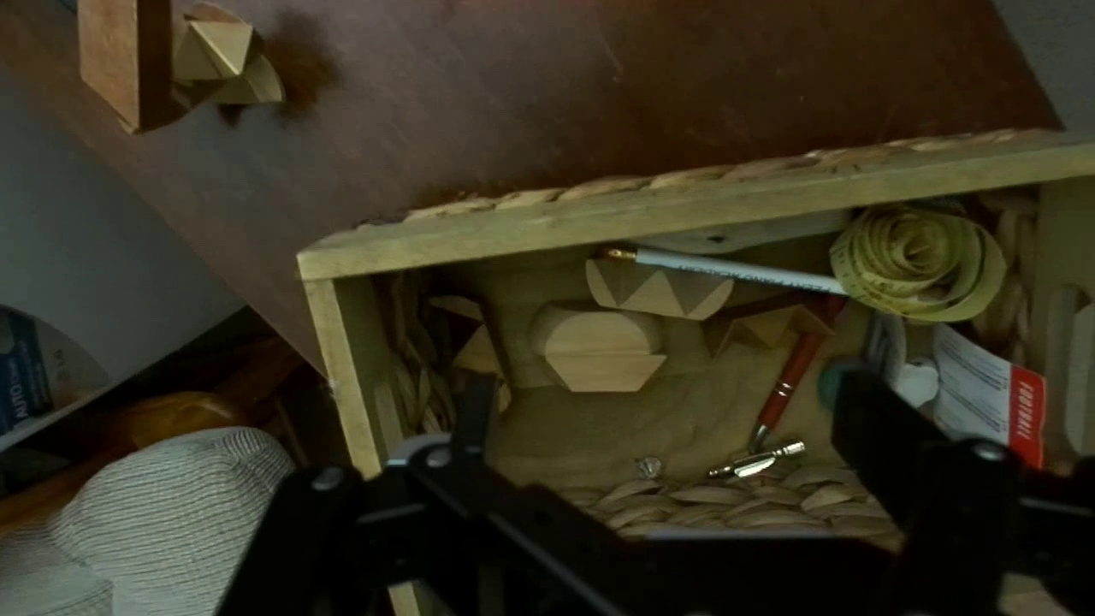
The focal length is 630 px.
In this image, is the pale rounded wooden block at (576,330) narrower than 4.1cm? Yes or no?
yes
What's the z-distance of the pale rounded wooden block at (576,330) from the camera?
32.3cm
Estimate how far the red pen at (807,345) lies from the white pencil at (777,276) in the physical scene.
5.3cm
What would a ruler say the pale rounded wooden block at (576,330) is, lengthwise?
6.9cm
